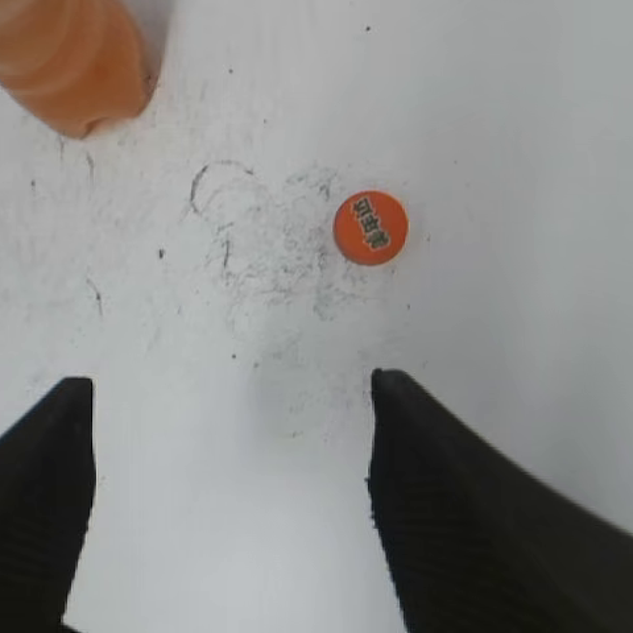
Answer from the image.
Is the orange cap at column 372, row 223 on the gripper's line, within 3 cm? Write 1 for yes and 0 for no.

0

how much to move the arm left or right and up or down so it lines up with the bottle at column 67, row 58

5.1 cm left / 5.5 cm up

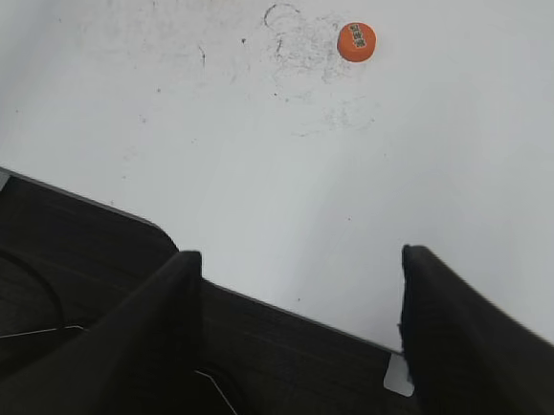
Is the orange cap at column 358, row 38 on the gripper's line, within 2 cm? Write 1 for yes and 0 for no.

0

